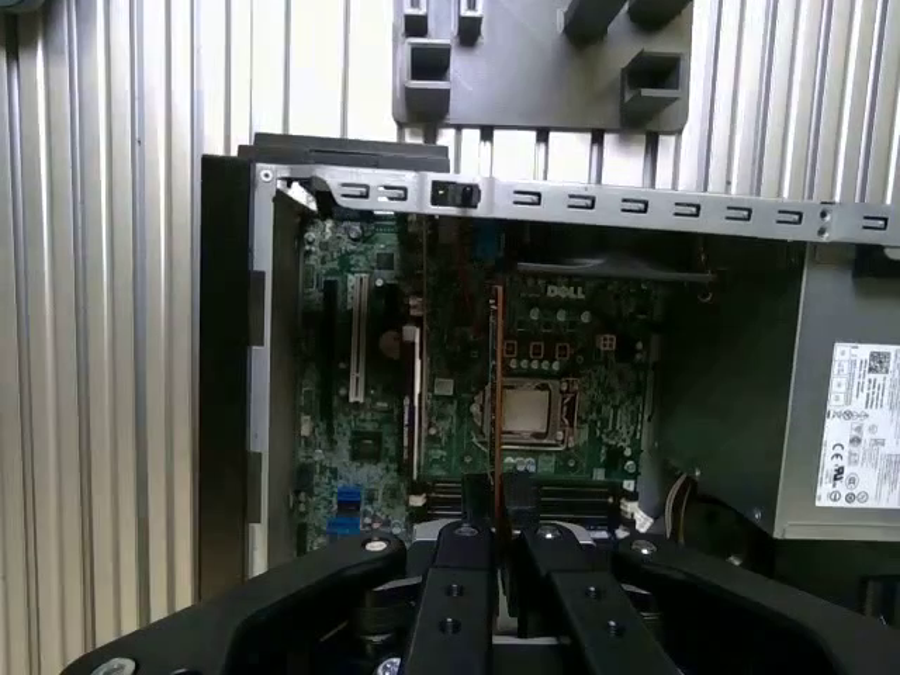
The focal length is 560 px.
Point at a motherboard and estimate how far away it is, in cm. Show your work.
Pixel: (454, 362)
Edge pixels: (299, 380), (651, 398)
Size in pixels = √((651 − 299)² + (398 − 380)²) = 352 px
Physical size ≈ 24.9 cm
Distance = focal length × physical size ÷ size in pixels = 560 × 24.9 ÷ 352 = 39.6 cm
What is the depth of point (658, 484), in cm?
41.4
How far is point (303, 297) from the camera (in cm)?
37.9
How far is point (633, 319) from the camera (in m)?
0.39
